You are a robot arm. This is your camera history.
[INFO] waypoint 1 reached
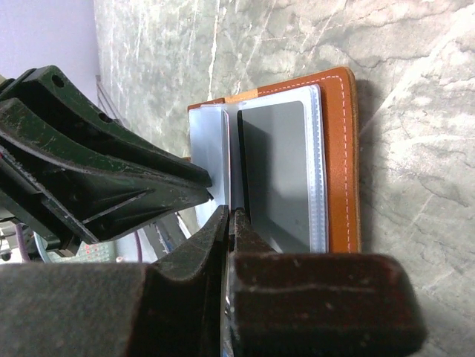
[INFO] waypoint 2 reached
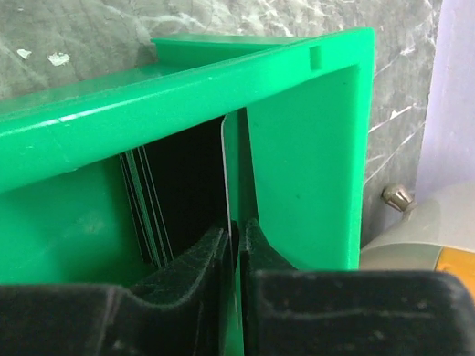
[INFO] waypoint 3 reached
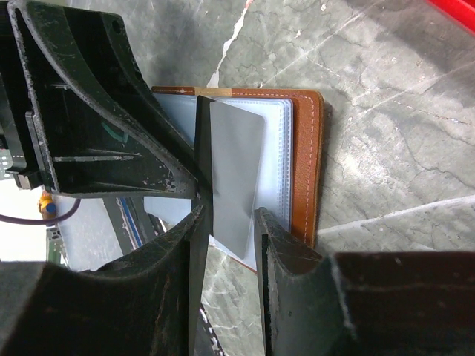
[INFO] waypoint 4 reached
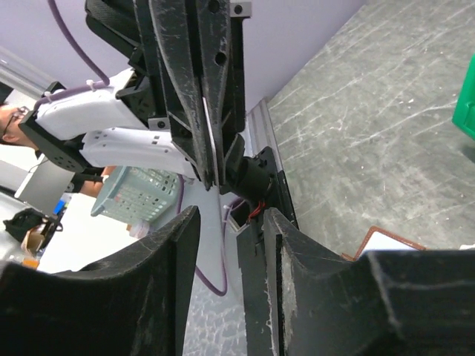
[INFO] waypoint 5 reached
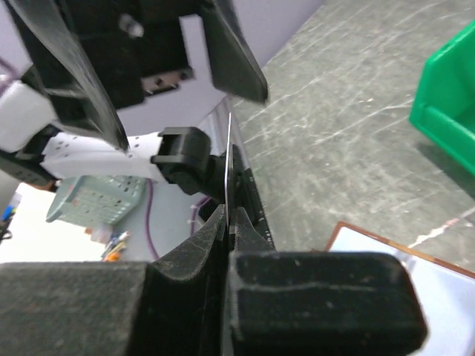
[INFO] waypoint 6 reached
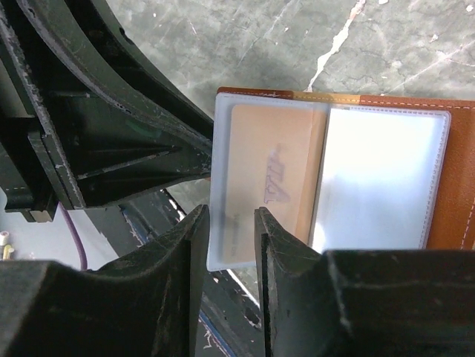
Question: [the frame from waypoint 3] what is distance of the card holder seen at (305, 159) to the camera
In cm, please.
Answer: ~12.9 cm.

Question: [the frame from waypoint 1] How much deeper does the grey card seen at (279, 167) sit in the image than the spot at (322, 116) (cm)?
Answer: ~2.5 cm.

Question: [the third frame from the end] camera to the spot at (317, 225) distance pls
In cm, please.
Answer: ~38.8 cm.

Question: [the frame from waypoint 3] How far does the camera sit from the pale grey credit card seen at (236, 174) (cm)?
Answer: ~15.9 cm.

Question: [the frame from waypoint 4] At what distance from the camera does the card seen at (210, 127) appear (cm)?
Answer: ~17.4 cm.

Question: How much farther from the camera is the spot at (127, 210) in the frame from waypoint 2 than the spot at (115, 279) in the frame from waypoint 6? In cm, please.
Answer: 11.9 cm.

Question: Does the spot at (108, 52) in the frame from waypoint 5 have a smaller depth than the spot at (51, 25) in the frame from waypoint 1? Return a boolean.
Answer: True

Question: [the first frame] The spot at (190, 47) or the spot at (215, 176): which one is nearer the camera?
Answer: The spot at (215, 176).

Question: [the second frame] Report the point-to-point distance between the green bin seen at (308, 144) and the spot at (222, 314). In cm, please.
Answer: ~7.2 cm.

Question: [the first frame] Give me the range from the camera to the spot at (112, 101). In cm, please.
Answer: ~53.7 cm.

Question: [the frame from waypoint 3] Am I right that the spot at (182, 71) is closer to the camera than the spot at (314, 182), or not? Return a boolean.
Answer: False

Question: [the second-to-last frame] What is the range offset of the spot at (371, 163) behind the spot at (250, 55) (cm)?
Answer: ~16.7 cm.

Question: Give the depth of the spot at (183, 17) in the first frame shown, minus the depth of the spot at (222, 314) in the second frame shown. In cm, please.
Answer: 10.3 cm.

